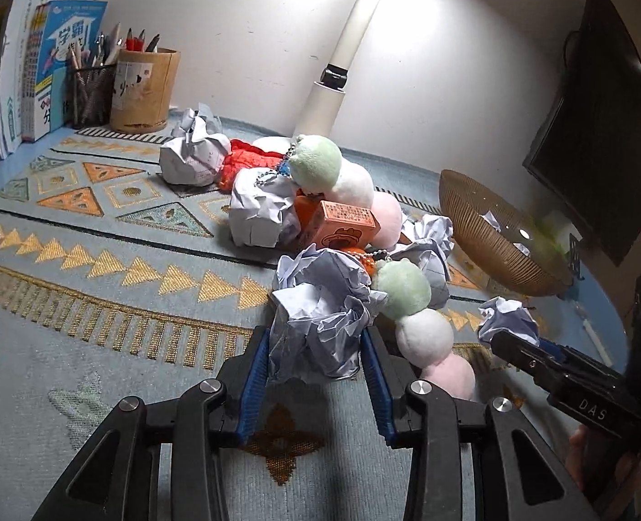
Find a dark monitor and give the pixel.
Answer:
(598, 130)

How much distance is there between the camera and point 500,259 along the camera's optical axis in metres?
0.267

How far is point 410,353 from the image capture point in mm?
153

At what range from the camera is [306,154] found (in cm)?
18.3

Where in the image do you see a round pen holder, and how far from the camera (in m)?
(144, 89), 0.256 m

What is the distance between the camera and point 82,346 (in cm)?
10.3

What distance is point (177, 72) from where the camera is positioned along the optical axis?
317 millimetres

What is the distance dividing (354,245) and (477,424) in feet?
0.503

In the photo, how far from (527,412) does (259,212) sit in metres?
0.287

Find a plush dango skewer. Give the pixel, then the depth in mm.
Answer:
(422, 321), 163 mm

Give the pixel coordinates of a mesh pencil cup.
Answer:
(92, 94)

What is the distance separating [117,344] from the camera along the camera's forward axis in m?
0.115

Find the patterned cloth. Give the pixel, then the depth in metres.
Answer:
[104,276], 0.140 metres

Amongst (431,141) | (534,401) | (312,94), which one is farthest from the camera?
(431,141)

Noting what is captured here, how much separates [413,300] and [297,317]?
0.300 ft

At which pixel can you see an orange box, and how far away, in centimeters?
(339, 226), 18.3 centimeters

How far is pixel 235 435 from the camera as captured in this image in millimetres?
61

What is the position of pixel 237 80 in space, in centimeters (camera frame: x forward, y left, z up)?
(34.6, 12.4, 27.3)

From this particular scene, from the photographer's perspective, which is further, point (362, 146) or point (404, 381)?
point (362, 146)

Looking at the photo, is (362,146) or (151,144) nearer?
(151,144)

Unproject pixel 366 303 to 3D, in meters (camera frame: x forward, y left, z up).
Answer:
(0.122, -0.020, -0.019)

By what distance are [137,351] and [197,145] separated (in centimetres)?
17.6

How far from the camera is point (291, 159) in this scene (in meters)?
0.184
